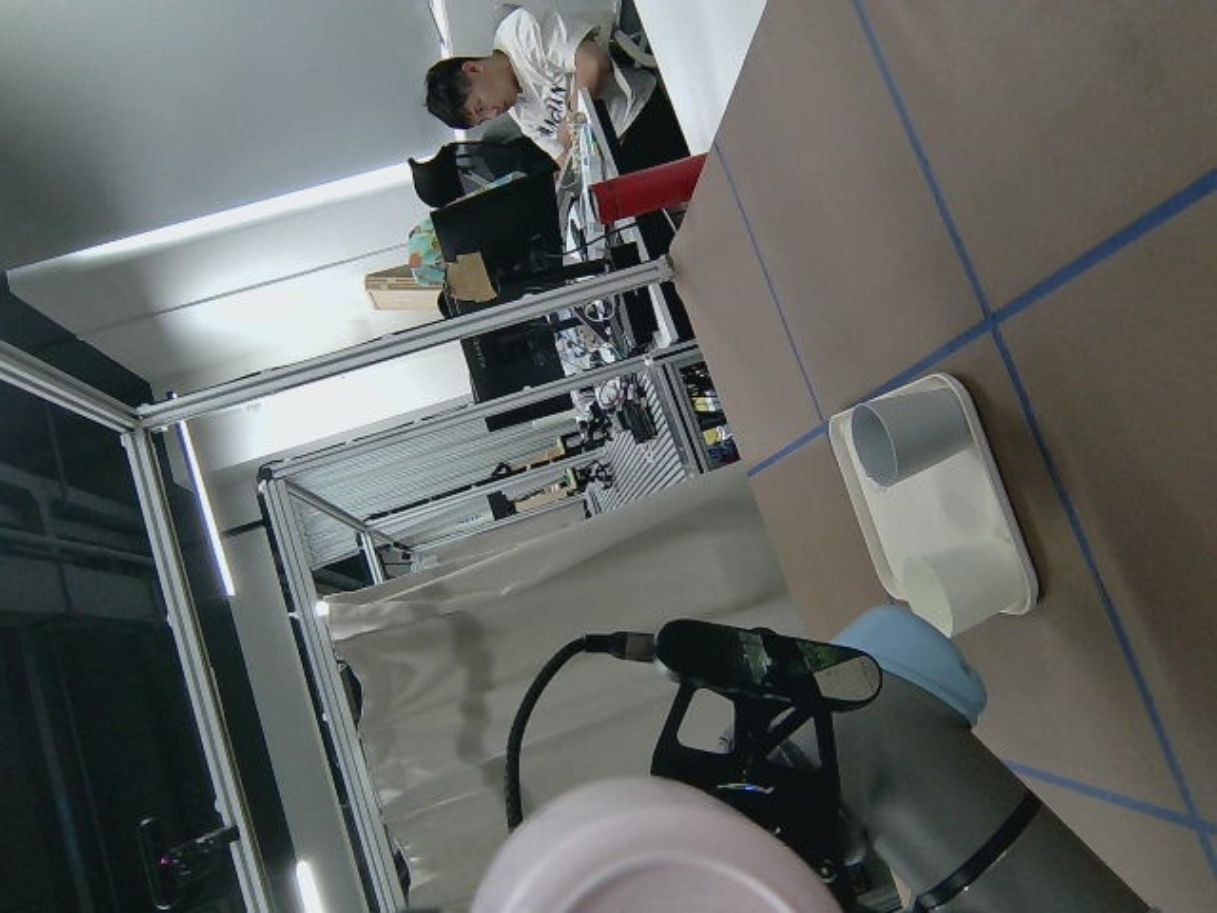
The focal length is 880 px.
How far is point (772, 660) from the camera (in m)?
0.419
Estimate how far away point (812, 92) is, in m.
0.852
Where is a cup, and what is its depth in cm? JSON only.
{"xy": [906, 432], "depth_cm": 73.0}
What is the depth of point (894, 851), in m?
0.435
